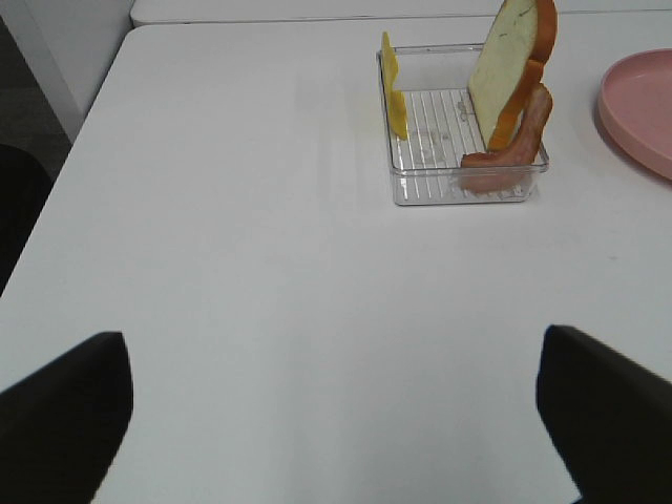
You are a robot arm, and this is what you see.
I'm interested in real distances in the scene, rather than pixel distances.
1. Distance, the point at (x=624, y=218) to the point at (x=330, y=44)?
I'd say 393 mm.
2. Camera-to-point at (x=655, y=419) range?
I'd say 83 mm.
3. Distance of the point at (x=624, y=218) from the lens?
Close to 460 mm.
